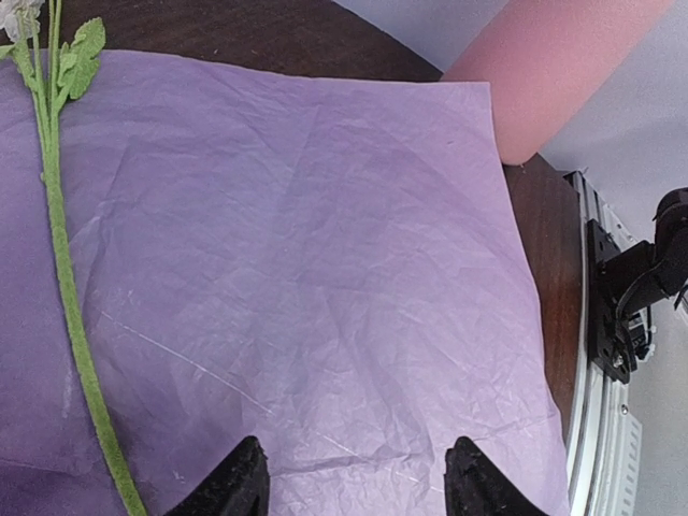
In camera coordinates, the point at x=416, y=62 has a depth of 36.4 cm.
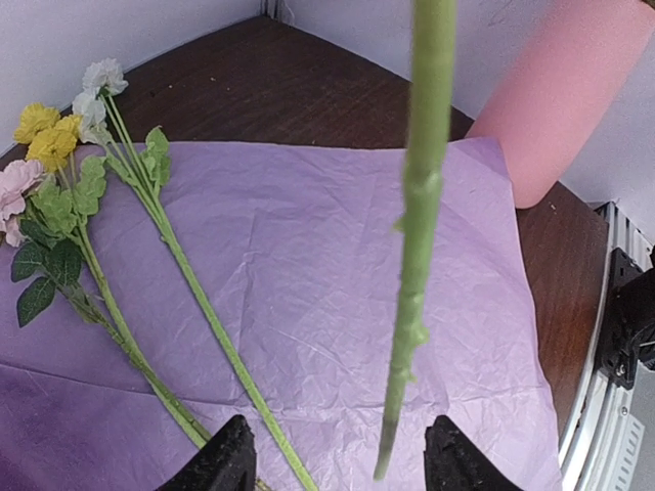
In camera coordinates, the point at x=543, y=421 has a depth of 23.6 cm.
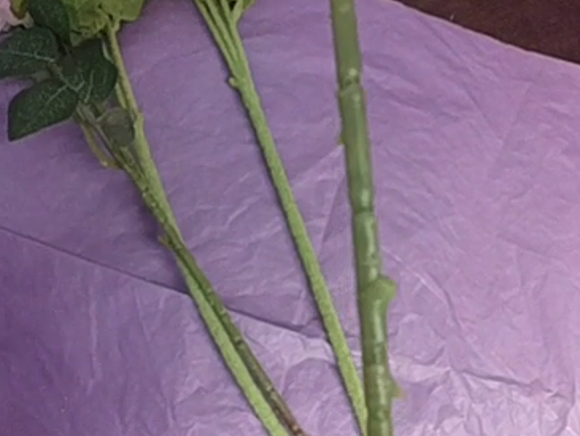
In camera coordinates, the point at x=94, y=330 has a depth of 24.1 cm.
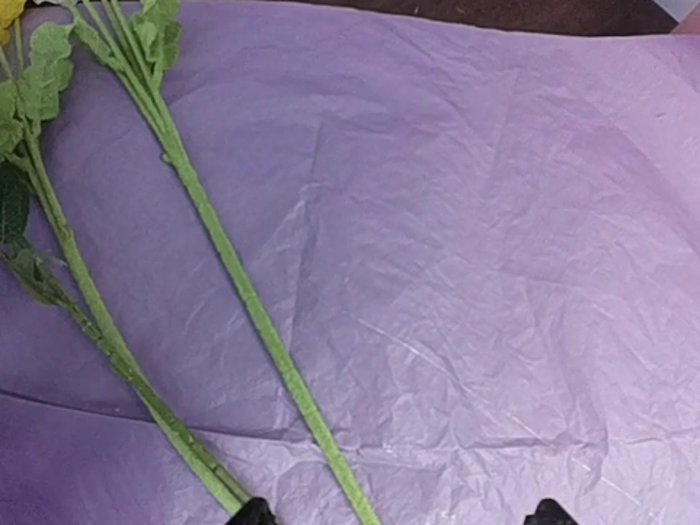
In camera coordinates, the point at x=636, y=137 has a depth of 27.4 cm.
